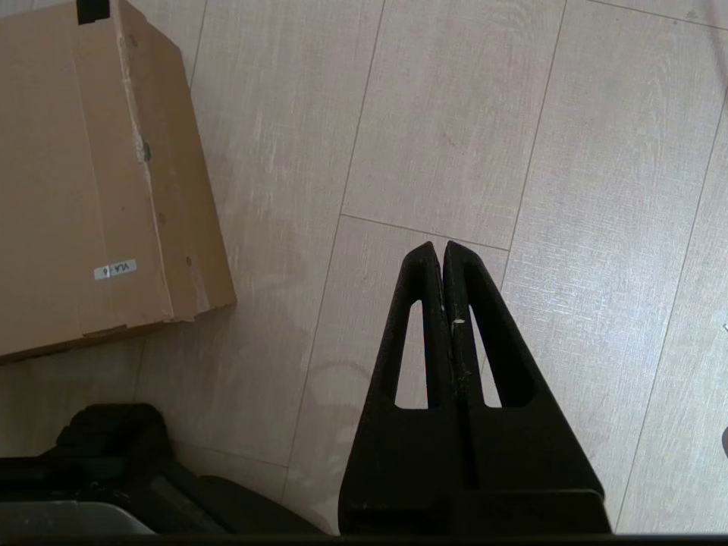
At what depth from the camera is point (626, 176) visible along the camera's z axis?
1.864ft

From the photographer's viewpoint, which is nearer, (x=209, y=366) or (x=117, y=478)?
(x=117, y=478)

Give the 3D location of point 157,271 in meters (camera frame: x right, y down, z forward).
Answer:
(-0.198, -0.001, 0.485)

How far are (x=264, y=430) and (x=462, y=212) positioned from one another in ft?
1.209

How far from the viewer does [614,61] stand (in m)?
0.563

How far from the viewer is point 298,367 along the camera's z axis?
24.46 inches

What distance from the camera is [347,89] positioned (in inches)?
23.62

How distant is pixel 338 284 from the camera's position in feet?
2.017

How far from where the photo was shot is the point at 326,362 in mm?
617

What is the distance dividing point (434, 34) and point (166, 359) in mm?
526

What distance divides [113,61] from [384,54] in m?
0.293

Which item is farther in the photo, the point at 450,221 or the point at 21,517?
the point at 450,221

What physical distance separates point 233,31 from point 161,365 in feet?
1.400

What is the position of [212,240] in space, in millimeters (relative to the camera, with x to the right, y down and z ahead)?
(-178, -39, 593)

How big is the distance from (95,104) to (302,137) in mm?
219

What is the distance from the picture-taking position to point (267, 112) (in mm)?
611

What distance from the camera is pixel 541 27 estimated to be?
1.873 feet

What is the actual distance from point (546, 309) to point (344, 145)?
320mm

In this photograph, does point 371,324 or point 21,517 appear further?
point 371,324

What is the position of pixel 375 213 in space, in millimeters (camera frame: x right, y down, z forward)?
(16, -74, 607)

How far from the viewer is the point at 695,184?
0.556m
